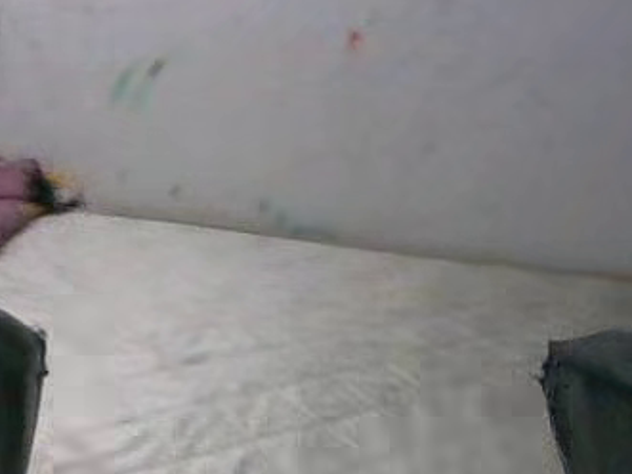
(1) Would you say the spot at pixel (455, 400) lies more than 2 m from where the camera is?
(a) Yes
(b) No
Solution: b
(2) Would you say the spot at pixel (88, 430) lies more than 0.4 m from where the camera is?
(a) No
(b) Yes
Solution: b
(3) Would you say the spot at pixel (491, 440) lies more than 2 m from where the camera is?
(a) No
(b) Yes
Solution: a
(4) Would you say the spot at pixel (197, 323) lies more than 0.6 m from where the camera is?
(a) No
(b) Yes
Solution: b
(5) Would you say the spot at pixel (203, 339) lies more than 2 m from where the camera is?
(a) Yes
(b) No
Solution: b
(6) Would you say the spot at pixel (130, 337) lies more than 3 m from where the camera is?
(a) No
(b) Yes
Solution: a
